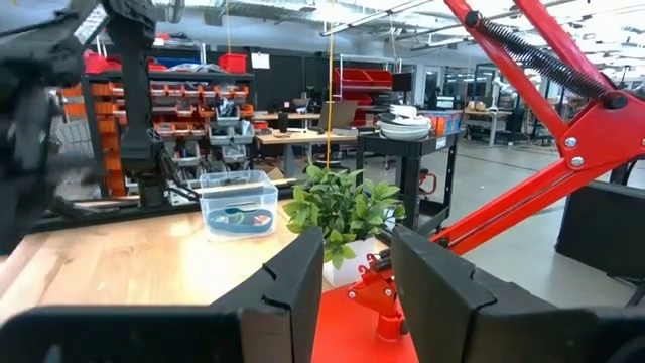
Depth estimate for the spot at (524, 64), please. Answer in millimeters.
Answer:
218 millimeters
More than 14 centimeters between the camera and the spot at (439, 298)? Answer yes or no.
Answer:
no
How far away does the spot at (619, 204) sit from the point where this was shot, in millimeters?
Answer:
1906 millimeters
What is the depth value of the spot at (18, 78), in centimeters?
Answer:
35.3 centimeters
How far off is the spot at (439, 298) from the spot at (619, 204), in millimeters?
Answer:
2511 millimeters
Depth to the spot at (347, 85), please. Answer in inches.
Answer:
180.6 inches
